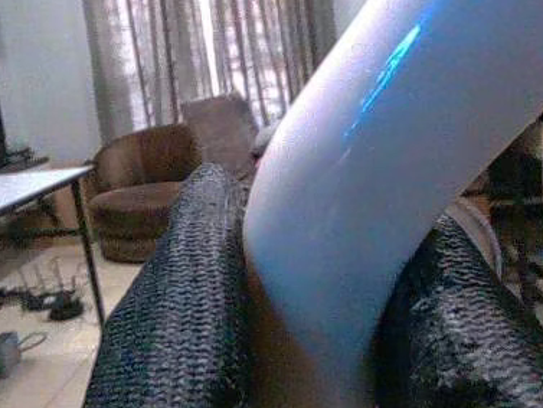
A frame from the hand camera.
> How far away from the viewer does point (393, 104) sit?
Estimated at 0.064 m.
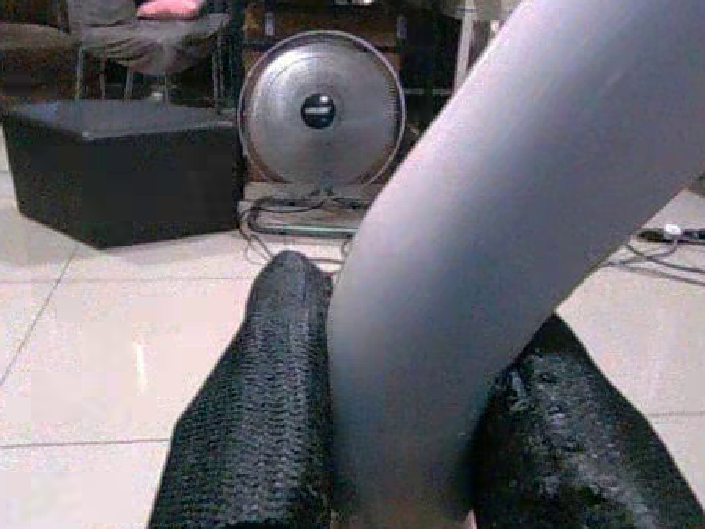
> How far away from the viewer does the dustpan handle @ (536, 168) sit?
Estimated at 0.060 m.
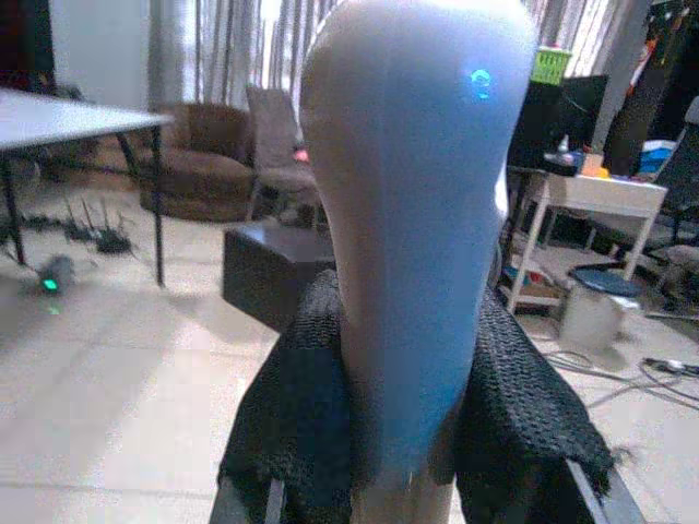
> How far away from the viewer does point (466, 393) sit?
Estimated at 0.065 m.
